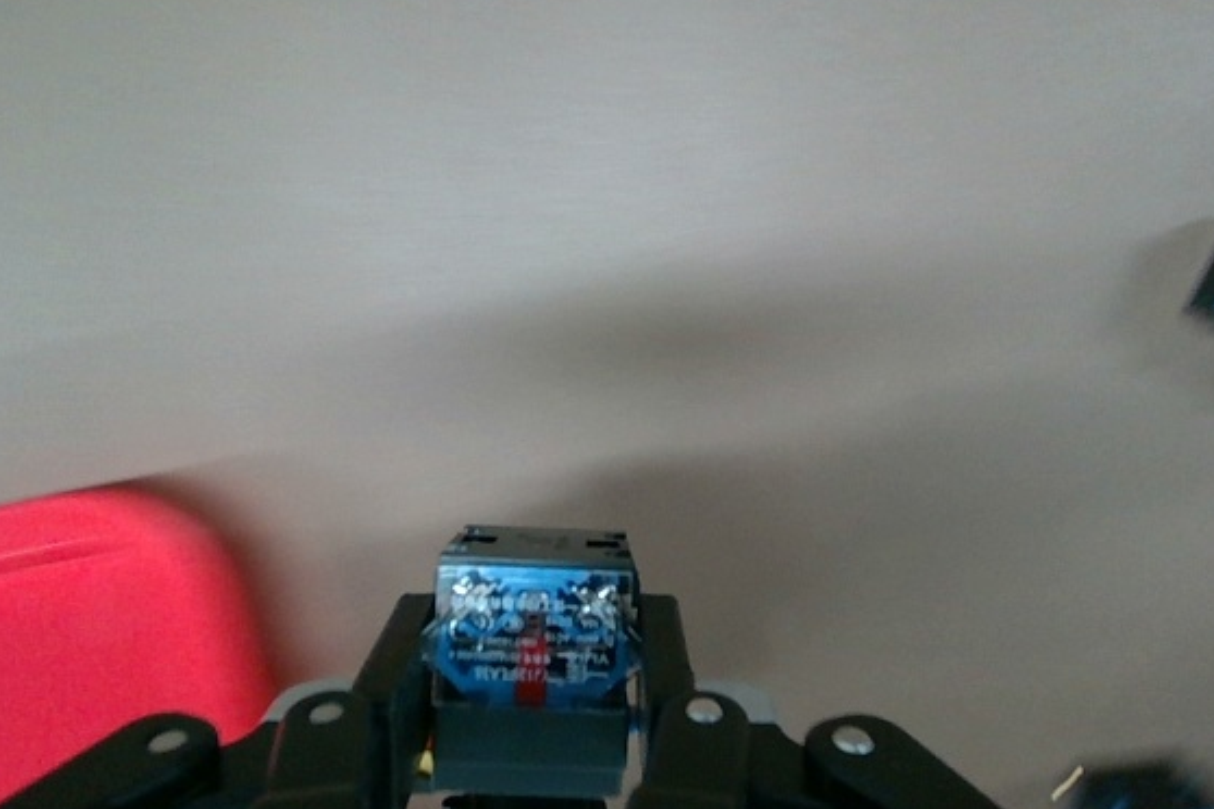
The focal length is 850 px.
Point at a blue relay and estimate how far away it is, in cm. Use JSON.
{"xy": [534, 625], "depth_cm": 13.8}
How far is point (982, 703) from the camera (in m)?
0.247
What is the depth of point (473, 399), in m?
0.246
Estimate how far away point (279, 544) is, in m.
0.251
